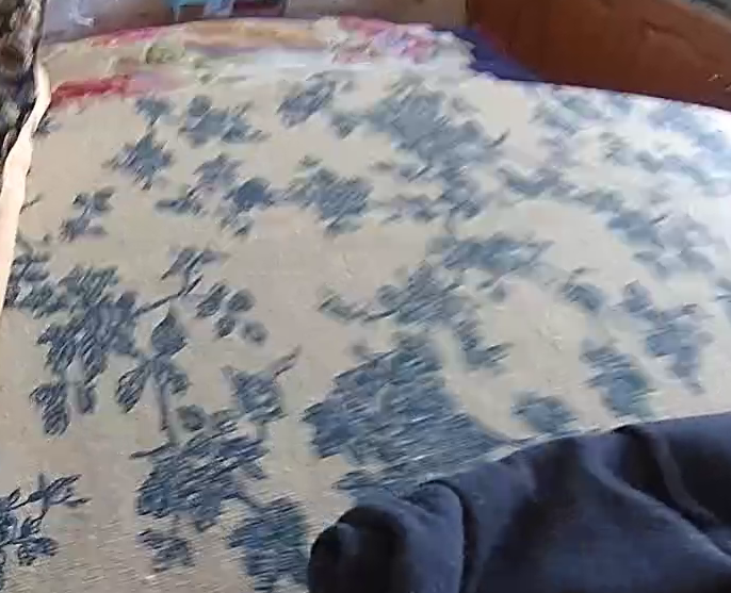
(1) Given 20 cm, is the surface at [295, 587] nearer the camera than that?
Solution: Yes.
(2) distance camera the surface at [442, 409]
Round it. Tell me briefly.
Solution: Close to 18 cm.
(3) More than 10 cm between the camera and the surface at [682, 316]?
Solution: Yes.
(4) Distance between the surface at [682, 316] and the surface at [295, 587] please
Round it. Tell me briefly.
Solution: 18 cm
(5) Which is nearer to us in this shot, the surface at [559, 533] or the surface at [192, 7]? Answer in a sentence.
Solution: It looks like the surface at [559, 533] is nearer.
